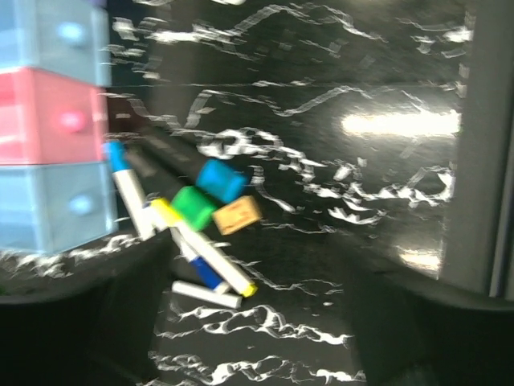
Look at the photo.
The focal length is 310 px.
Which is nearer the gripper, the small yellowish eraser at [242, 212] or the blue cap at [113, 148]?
The small yellowish eraser
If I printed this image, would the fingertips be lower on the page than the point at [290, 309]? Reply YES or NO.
NO
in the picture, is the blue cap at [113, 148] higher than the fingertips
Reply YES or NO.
YES
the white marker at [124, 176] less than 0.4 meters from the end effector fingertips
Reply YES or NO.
YES
